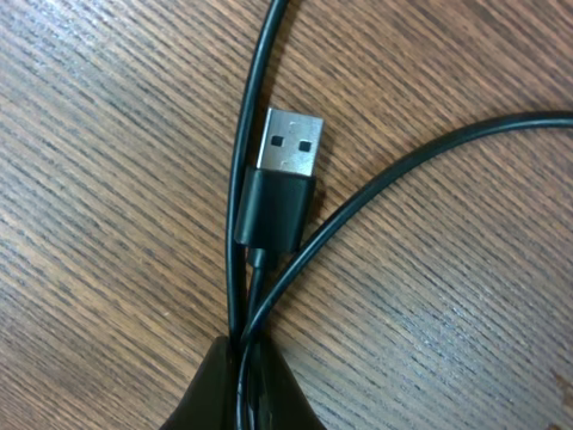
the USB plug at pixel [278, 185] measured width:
1.5 cm
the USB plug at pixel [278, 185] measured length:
3.1 cm
